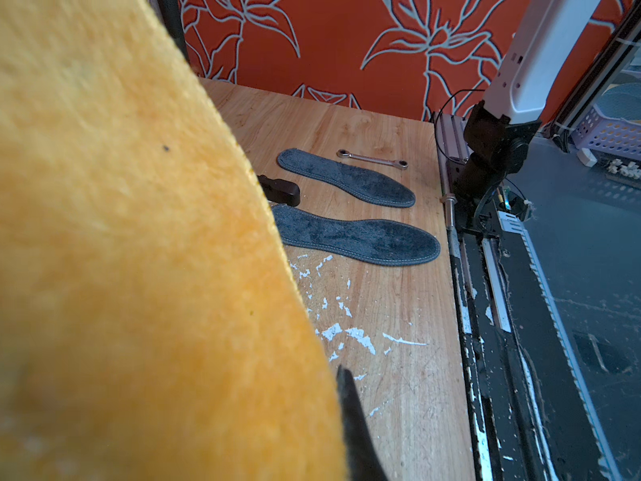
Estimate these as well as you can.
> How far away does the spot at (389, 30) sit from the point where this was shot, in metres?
about 0.604 m
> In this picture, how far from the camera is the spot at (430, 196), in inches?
about 19.0 in
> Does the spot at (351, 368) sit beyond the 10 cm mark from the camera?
yes
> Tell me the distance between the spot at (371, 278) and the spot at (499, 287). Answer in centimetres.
about 17.9 cm
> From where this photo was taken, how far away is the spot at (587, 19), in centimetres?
about 28.2 cm
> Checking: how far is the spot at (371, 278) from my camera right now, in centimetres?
about 36.5 cm
